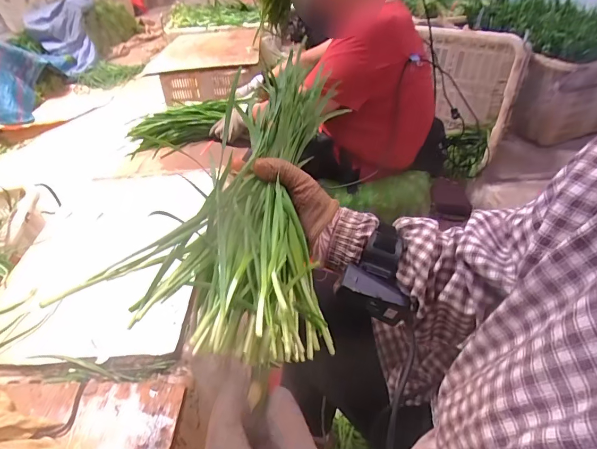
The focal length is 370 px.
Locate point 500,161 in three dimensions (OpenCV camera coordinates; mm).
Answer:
(853, -266, 1578)

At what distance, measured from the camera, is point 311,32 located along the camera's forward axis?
155.0 centimetres

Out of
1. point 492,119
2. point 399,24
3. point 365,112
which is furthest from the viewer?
point 492,119

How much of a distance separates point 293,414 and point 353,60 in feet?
2.752

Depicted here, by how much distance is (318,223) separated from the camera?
0.381m

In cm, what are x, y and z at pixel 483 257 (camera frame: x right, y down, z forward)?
(15.0, 2.7, 30.4)

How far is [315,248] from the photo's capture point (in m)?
0.388

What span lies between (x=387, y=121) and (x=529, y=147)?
3.356 feet

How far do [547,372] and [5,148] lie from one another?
264.1 centimetres

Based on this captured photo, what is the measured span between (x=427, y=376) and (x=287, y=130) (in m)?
0.310

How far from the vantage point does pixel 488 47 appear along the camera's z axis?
1.701 m

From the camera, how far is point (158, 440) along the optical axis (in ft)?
1.513

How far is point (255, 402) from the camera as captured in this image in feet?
0.941

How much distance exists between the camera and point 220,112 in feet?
4.212

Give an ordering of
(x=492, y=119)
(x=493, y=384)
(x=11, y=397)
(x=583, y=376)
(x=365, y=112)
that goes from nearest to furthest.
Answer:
(x=583, y=376) → (x=493, y=384) → (x=11, y=397) → (x=365, y=112) → (x=492, y=119)

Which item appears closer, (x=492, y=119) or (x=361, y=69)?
(x=361, y=69)

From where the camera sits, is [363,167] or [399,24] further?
[363,167]

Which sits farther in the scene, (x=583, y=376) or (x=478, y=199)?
(x=478, y=199)

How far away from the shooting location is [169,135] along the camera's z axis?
4.217 feet

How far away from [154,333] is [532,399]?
543 millimetres

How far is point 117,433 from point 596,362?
20.24 inches

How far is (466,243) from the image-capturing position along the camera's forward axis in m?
0.323

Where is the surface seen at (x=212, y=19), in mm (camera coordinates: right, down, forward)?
(-562, -1339, 2443)
